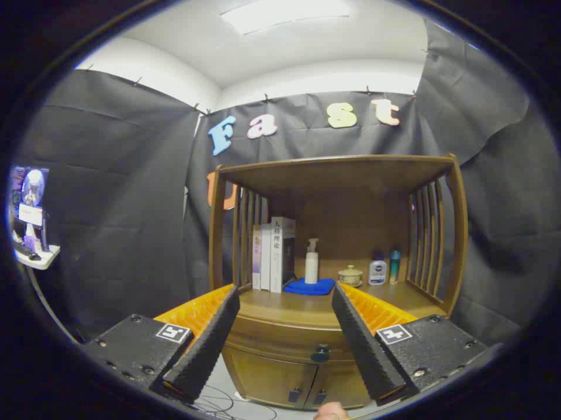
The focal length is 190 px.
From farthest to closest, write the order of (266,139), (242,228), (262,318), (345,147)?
(266,139)
(345,147)
(242,228)
(262,318)

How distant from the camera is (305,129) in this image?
0.966 m

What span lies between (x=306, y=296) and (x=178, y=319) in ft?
1.689

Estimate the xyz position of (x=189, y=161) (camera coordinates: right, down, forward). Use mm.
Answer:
(-671, -407, 1216)

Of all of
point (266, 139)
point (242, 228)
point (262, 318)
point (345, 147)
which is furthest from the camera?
point (266, 139)

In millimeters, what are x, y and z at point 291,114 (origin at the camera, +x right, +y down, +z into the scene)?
(62, -680, 1018)

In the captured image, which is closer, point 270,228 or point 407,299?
point 407,299

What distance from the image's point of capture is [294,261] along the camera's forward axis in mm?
681

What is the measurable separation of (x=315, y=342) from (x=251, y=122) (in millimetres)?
1317

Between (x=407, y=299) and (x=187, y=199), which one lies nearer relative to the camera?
(x=407, y=299)

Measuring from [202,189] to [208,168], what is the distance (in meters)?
0.168

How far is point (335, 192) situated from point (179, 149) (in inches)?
43.93

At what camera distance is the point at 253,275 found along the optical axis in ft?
1.898

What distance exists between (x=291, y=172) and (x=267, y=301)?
0.411m

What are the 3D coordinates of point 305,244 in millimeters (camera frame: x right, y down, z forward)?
(92, 146, 687)

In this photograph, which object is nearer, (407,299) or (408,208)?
(407,299)

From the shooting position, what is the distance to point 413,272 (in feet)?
1.554

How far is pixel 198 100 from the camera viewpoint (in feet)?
4.481

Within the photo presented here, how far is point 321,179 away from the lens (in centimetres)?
50.2

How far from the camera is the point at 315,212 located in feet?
2.269

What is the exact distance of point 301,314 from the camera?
39.2cm

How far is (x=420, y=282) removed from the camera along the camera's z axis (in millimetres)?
409

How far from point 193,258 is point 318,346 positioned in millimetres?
1119
